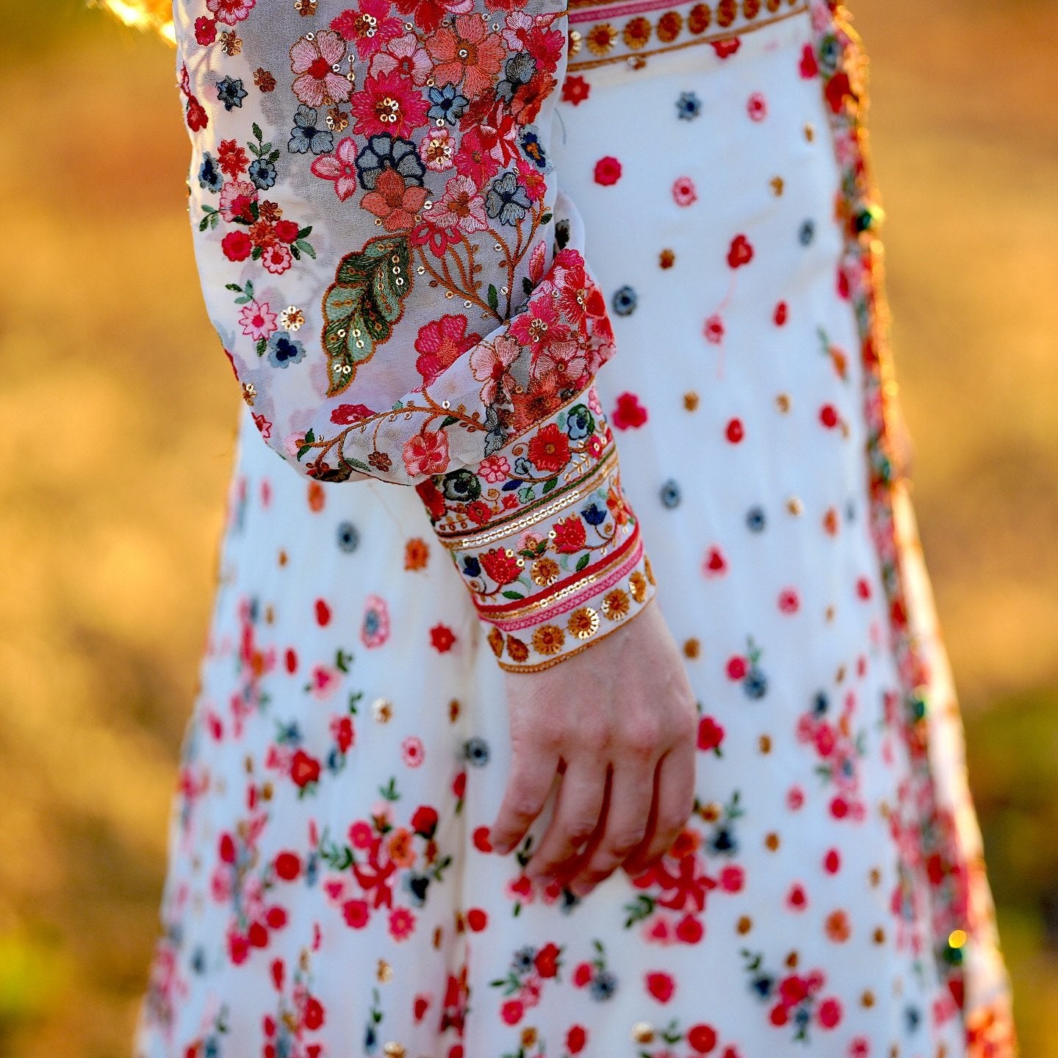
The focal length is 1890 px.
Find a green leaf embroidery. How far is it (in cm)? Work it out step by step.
Location: (363, 305)
Opposite edges: (327, 394), (392, 237)
Span in pixels = √((392 − 327)² + (394 − 237)²) = 170 px
Real span ≈ 7.0 cm
Depth = focal length × real span ÷ span in pixels = 1890 × 7.0 ÷ 170 = 77.8 cm
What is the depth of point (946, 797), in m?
1.044
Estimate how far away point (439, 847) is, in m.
0.895
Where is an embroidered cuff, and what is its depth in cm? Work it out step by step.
Location: (545, 538)
Opposite edges: (541, 421), (551, 665)
Span in pixels = √((551 − 541)² + (665 − 421)²) = 244 px
Real span ≈ 10.3 cm
Depth = focal length × real span ÷ span in pixels = 1890 × 10.3 ÷ 244 = 79.8 cm
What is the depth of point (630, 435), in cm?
89.4
